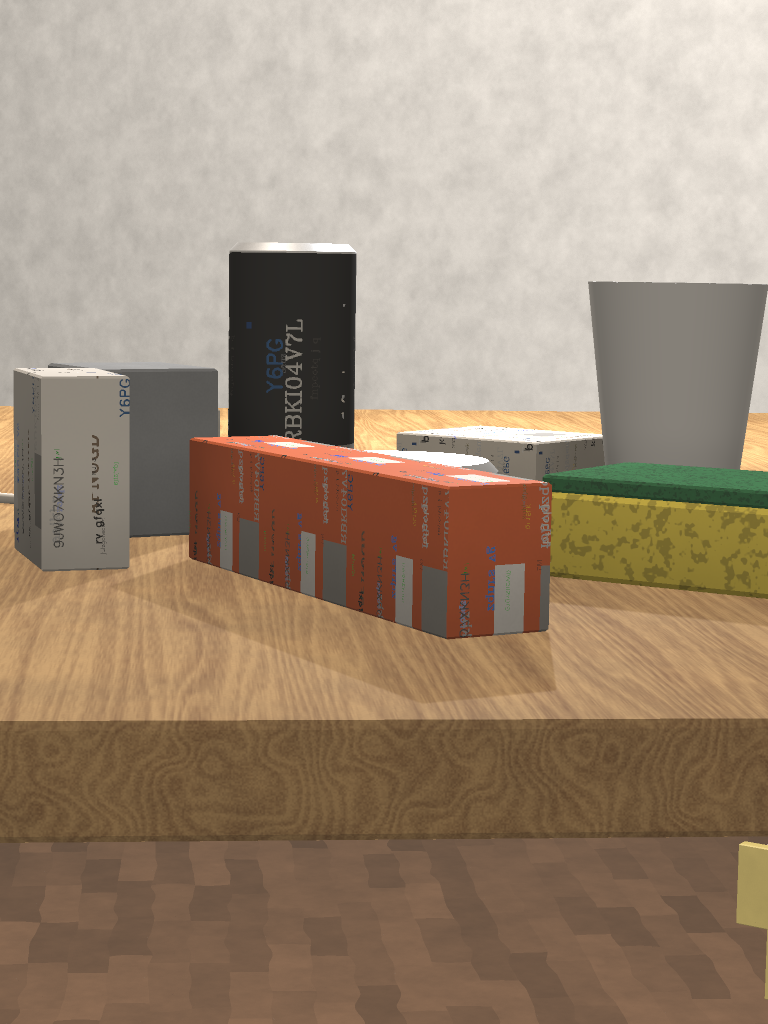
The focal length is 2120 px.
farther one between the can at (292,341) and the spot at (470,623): the can at (292,341)
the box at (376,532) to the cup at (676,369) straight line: 32 centimetres
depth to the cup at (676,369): 95 centimetres
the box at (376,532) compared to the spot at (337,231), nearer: the box at (376,532)
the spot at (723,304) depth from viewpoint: 95 centimetres
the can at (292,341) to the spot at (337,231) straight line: 292 centimetres
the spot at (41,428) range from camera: 75 centimetres
